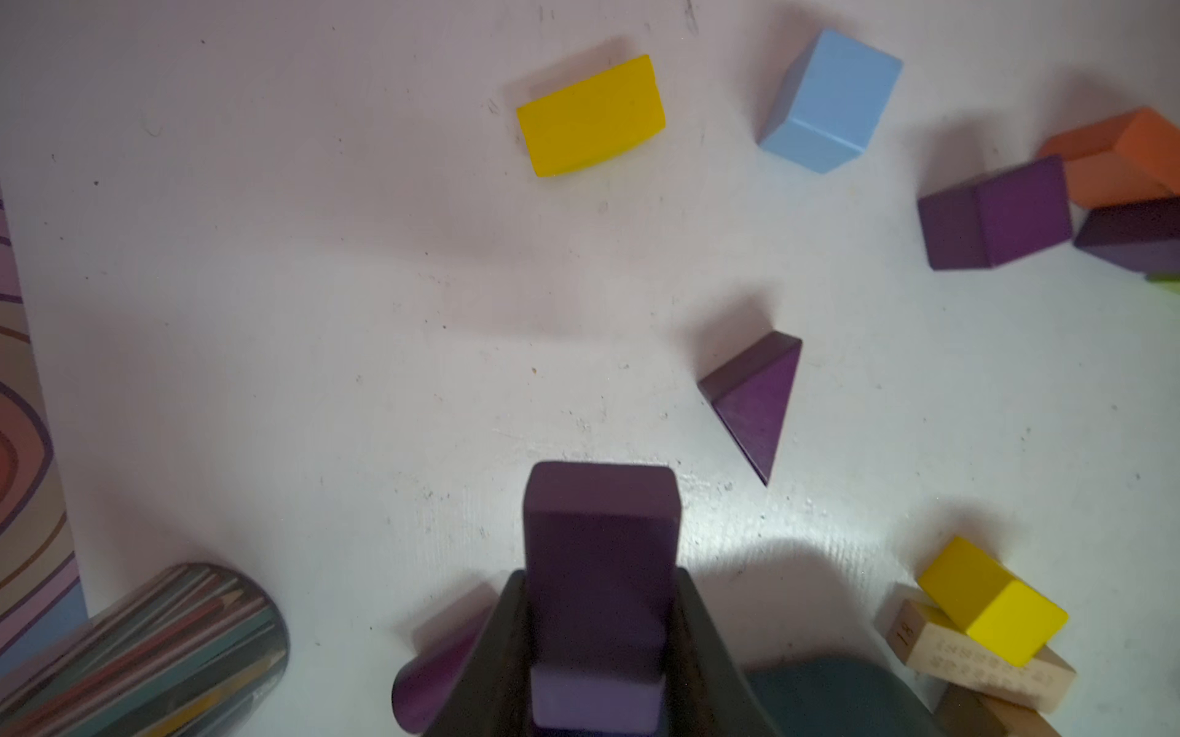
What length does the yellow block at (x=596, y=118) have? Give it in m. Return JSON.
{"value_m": 0.053}
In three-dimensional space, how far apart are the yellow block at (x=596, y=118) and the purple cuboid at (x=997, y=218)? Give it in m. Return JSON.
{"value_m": 0.147}
